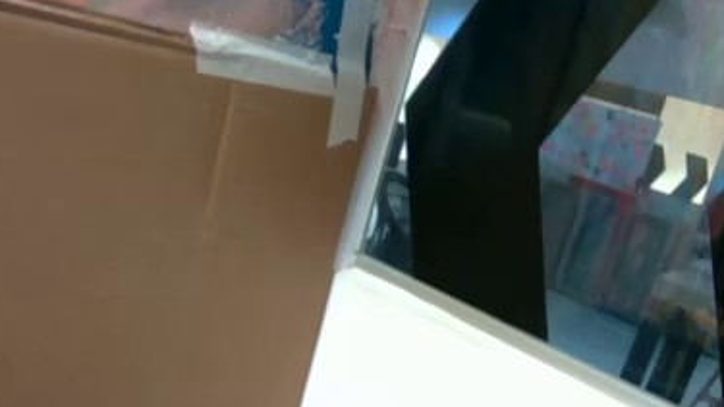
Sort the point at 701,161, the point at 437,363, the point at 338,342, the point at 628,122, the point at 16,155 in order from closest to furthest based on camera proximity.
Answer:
the point at 16,155 → the point at 701,161 → the point at 628,122 → the point at 437,363 → the point at 338,342

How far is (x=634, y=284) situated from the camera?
2.086ft

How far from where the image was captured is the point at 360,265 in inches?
33.31

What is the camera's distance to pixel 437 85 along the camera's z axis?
79.5 cm

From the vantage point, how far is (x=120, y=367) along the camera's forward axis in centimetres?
64.8

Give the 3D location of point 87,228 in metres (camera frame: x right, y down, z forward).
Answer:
(-0.234, 0.023, 0.580)

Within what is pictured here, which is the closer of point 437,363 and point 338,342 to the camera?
point 437,363

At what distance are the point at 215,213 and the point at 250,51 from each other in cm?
16.7

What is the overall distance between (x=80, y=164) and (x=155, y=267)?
0.426 ft

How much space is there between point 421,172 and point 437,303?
0.169 m

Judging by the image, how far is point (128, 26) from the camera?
1.815ft

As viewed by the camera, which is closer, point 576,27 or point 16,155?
point 16,155

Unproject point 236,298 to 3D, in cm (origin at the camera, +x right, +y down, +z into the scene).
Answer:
(-13.8, 10.7, 72.9)

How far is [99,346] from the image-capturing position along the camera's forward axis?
623 millimetres

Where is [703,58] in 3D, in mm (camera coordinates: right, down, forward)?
(344, -147, 596)

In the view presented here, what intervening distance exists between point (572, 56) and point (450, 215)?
23.8 centimetres

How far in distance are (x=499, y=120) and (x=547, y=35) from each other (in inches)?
4.35

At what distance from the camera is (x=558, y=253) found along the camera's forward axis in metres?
0.690

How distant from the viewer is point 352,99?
765 millimetres

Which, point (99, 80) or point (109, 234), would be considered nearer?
point (99, 80)

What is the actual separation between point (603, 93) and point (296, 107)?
0.335 m

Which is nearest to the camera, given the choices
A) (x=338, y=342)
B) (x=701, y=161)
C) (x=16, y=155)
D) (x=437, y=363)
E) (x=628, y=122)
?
(x=16, y=155)

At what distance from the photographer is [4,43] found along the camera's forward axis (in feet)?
1.622
